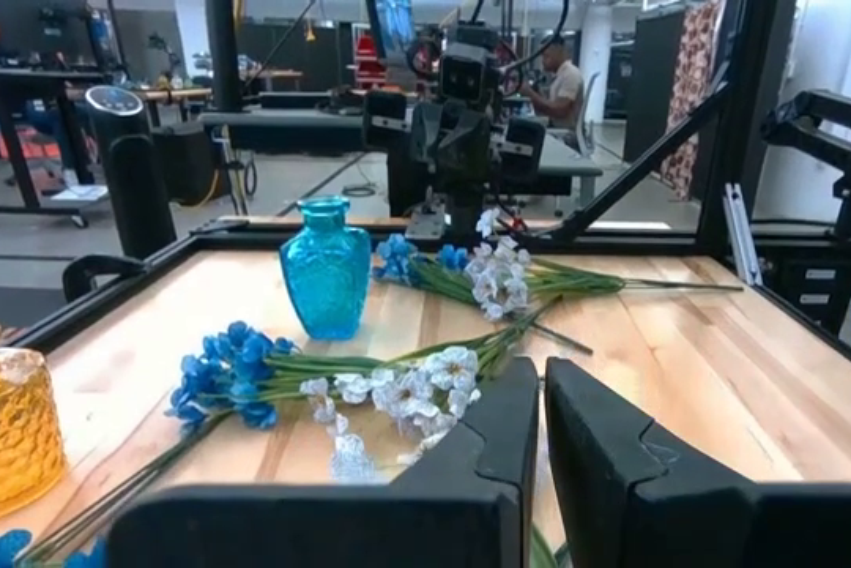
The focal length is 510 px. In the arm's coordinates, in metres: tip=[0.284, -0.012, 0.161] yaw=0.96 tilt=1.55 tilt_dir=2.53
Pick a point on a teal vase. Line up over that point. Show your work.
Teal vase: pixel (327, 291)
Going straight down, the gripper lands: below the picture
Error right in the picture ≈ -0.157 m
Error up in the picture ≈ 0.329 m
Picture right, in the arm's axes = (cos(yaw), sin(yaw)) = (cos(0.96), sin(0.96)) = (0.574, 0.819)
Picture up, in the arm's axes = (-sin(yaw), cos(yaw)) = (-0.819, 0.574)
Move = error right * picture right + error up * picture up = -0.157 * (0.574, 0.819) + 0.329 * (-0.819, 0.574) = (-0.360, 0.060) m
Target = tip + move = (0.284, -0.012) + (-0.360, 0.060) = (-0.076, 0.048) m
Length of the move = sqrt((-0.360)^2 + 0.060^2) = 0.365 m
Already lined up (within 0.02 m)? 0.365 >= 0.02, so no
